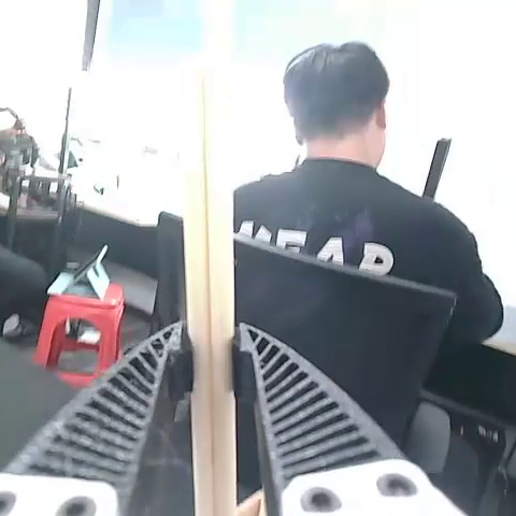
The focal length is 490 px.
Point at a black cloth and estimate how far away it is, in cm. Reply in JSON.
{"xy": [328, 199], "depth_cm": 80.2}
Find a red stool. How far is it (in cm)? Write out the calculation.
Location: (101, 312)
Opposite edges: (43, 322), (118, 340)
Span in pixels = sqrt((118 - 43)^2 + (340 - 322)^2) = 77 px
Real span: about 25.9 cm
Depth = focal length * real span / span in pixels = 490 * 25.9 / 77 = 164.8 cm
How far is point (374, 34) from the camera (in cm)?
189.6
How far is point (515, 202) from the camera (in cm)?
167.3
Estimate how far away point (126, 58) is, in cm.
257.6
